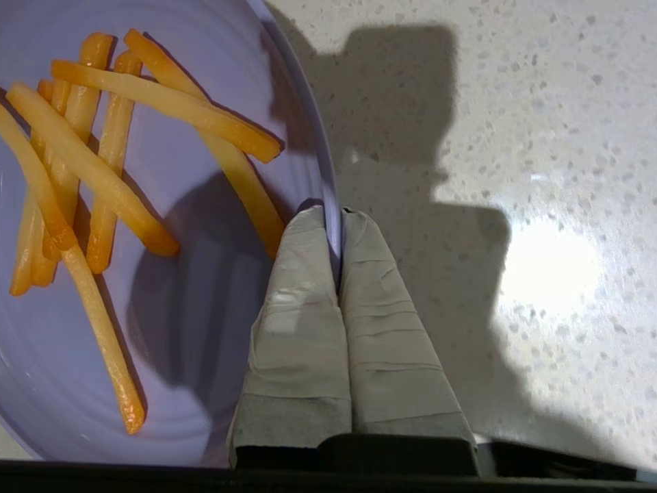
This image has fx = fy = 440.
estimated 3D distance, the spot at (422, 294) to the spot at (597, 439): 9.6cm
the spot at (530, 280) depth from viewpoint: 20.0cm
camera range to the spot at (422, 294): 21.0cm
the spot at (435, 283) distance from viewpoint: 20.8cm
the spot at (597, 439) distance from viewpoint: 20.0cm
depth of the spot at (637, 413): 19.5cm
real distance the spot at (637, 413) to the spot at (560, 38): 15.9cm
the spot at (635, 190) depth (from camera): 18.7cm
